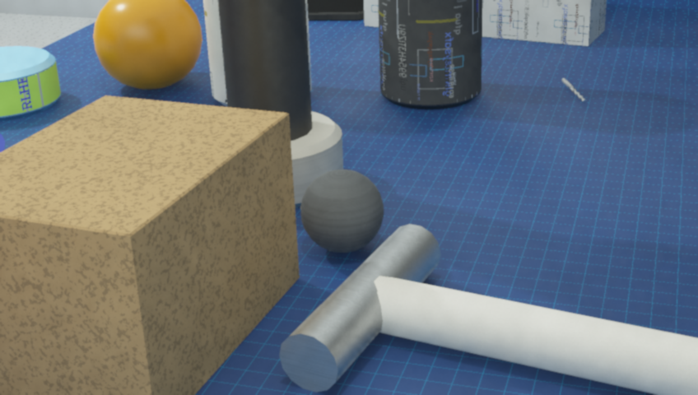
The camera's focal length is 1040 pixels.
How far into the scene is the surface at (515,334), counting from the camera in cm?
The distance from the camera to the surface at (515,334) is 42.1 centimetres.

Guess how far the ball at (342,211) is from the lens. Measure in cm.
The distance between the lens and the ball at (342,211) is 51.1 centimetres.

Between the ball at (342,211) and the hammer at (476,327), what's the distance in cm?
The estimated distance from the hammer at (476,327) to the ball at (342,211) is 11.1 centimetres.

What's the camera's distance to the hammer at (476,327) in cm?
The range from the camera to the hammer at (476,327) is 42.8 centimetres.

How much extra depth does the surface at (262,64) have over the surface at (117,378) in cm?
The distance from the camera to the surface at (262,64) exceeds that to the surface at (117,378) by 17.5 centimetres.

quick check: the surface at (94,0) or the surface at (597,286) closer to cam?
In the comparison between the surface at (94,0) and the surface at (597,286), the closer to the camera is the surface at (597,286).

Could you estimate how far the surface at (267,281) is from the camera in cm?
The surface at (267,281) sits 47.7 centimetres from the camera.

